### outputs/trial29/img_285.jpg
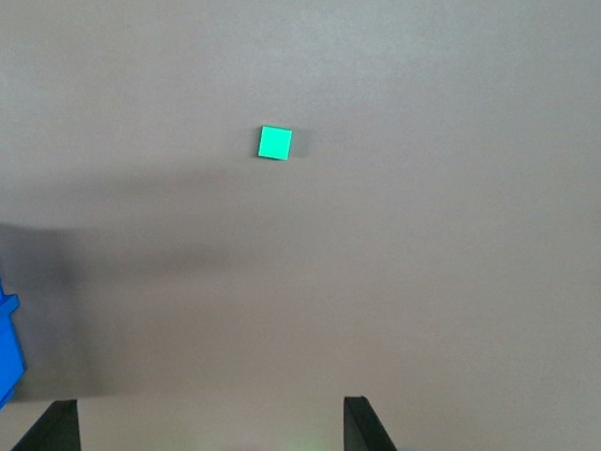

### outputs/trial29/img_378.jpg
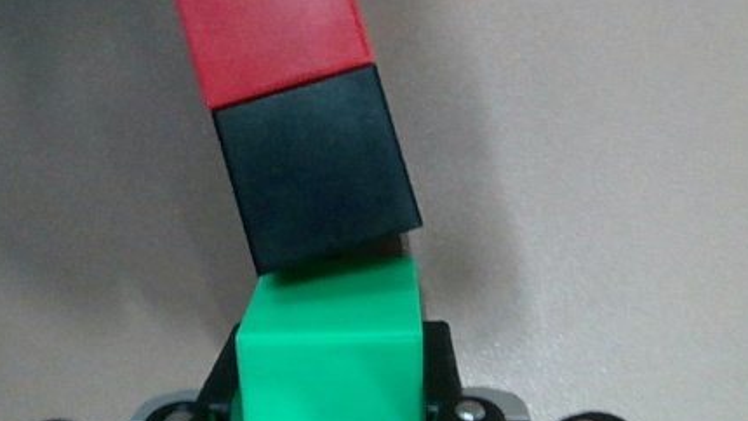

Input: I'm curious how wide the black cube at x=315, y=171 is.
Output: 3.2cm
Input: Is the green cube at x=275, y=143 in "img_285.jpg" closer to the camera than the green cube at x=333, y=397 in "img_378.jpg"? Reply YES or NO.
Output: NO
